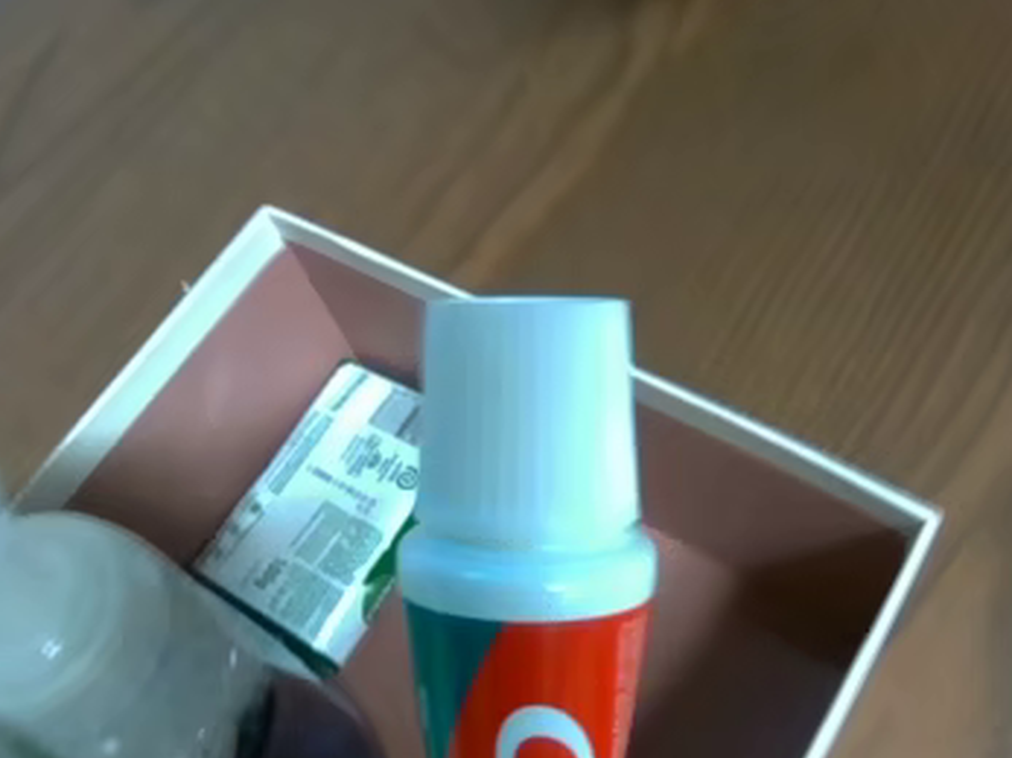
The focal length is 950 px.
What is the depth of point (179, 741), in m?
0.189
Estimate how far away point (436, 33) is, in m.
0.405
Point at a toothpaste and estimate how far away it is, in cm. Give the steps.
Position in the image: (526, 558)
Edges: (415, 661), (637, 661)
Span in pixels = 637 - 415 = 222 px
Actual span: about 1.7 cm
Depth = focal length * actual span / span in pixels = 950 * 1.7 / 222 = 7.3 cm
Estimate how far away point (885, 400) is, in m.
0.300
